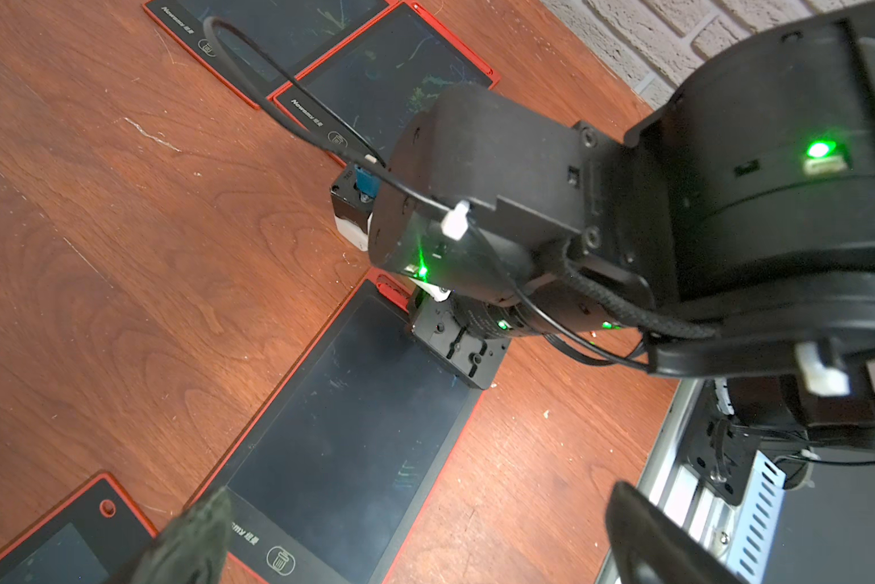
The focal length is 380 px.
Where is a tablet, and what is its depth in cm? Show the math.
Position in the image: (334, 463)
Opposite edges: (276, 389), (424, 502)
Span in the image = √((424 − 276)² + (502 − 389)²) = 186 px
Physical span ≈ 14.0 cm
Depth = focal length × physical span ÷ span in the image = 380 × 14.0 ÷ 186 = 28.6 cm
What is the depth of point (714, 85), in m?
0.126
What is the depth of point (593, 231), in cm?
13.2
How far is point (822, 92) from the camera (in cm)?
10.5
